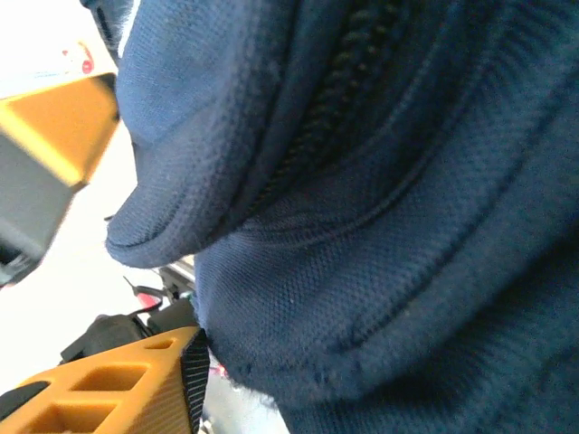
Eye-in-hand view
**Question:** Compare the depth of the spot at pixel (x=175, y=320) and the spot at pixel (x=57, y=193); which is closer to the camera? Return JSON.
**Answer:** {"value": "spot at pixel (x=57, y=193)"}

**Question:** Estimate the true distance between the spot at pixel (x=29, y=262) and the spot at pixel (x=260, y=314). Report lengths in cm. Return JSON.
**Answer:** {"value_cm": 10.1}

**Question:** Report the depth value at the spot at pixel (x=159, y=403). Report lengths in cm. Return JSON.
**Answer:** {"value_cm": 6.3}

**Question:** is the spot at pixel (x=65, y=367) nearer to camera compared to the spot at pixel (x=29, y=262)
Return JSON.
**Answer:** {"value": true}

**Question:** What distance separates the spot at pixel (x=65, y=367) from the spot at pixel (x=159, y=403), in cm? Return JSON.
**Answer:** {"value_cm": 2.3}

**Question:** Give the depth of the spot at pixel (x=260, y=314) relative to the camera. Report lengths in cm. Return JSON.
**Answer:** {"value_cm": 7.5}

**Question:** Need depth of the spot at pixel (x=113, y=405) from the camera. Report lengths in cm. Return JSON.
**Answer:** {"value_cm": 5.8}

